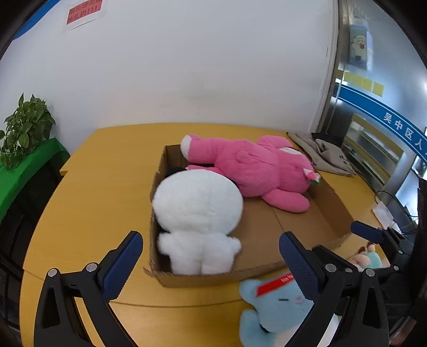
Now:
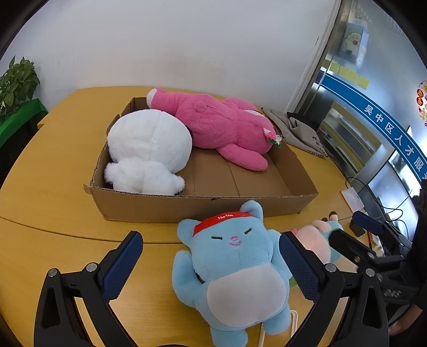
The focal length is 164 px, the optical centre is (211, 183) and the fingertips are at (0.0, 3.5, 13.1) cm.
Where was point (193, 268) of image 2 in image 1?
[258, 324]
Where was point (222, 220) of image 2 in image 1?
[285, 282]
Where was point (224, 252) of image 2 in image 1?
[291, 311]
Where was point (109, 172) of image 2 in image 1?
[163, 244]
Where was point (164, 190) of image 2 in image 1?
[225, 258]
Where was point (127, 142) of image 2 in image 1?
[182, 216]
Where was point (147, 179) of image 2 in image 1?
[208, 251]
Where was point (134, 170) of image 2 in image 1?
[194, 245]
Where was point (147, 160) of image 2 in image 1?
[206, 233]
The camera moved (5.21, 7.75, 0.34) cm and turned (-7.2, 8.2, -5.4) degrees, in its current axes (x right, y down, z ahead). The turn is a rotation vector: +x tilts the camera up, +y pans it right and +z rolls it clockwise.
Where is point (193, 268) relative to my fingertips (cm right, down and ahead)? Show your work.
Match in image 1: (258, 324)
Lens distortion: too large to triangulate
Depth by eye ≈ 20.5 cm
Right of the camera ≈ -2.5 cm
Down from the camera ≈ 11.8 cm
Offset = (right, down, depth) - fingertips = (-2.5, 11.8, 20.5) - (0.0, 3.5, 13.1) = (-2.5, 8.3, 7.4) cm
Is that point where the fingertips would close? no
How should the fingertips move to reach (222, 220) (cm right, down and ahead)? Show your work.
Match in image 1: (285, 282)
Lens distortion: too large to triangulate
Depth by eye ≈ 21.4 cm
Right of the camera = (x - centre x) · depth / focal length = (222 - 211) · 21.4 / 164 = 1.4 cm
Down from the camera = (y - centre y) · depth / focal length = (220 - 183) · 21.4 / 164 = 4.8 cm
Offset = (right, down, depth) - fingertips = (1.4, 4.8, 21.4) - (0.0, 3.5, 13.1) = (1.4, 1.3, 8.3) cm
Is that point where the fingertips would close? no
